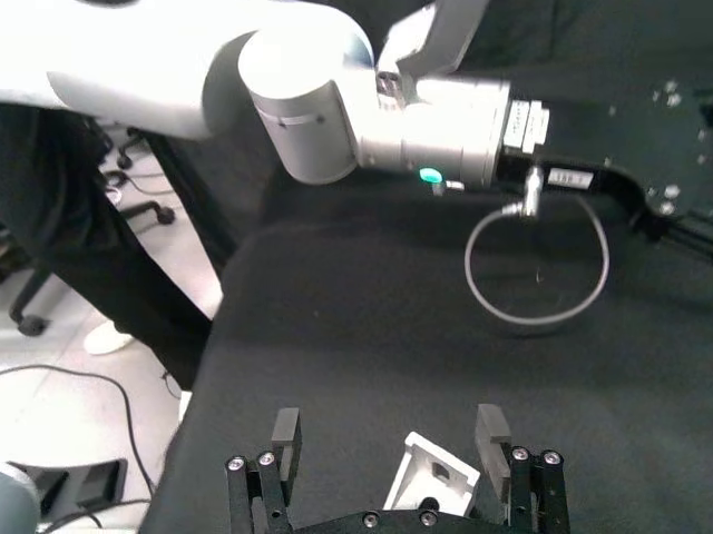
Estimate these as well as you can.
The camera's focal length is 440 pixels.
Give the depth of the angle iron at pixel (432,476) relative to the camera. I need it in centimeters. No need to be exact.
Around 21 centimeters.
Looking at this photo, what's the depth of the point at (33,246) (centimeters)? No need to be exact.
About 65 centimeters.
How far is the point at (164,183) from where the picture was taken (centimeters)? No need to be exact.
168 centimeters, roughly.
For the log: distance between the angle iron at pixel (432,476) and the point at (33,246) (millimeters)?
Just about 693 millimeters.
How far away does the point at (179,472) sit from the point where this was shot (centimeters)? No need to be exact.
The camera is 24 centimeters from the point at (179,472).
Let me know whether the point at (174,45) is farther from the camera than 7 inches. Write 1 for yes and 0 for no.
1
